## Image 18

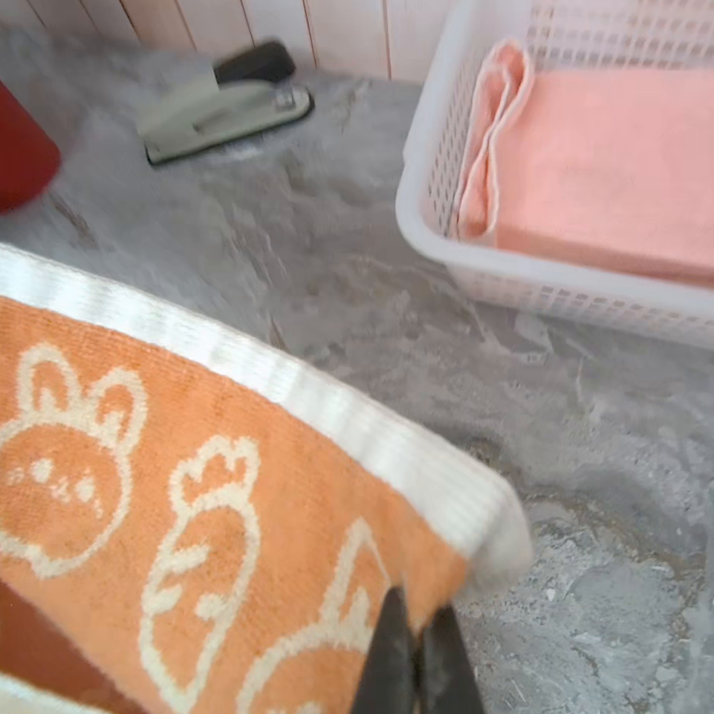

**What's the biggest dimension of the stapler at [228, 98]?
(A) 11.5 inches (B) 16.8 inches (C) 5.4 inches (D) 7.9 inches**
C

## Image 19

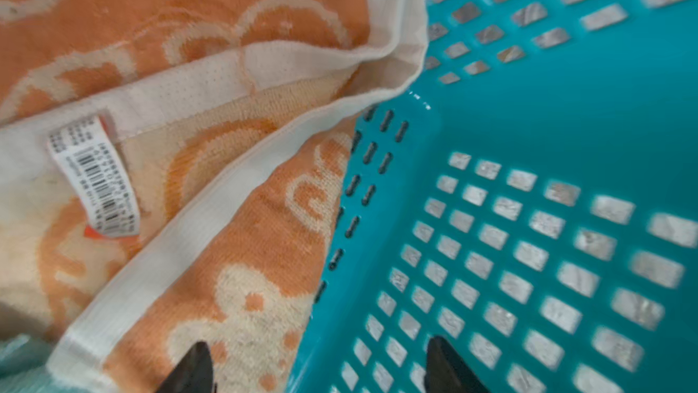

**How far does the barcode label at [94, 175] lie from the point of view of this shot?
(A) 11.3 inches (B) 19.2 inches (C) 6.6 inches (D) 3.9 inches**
D

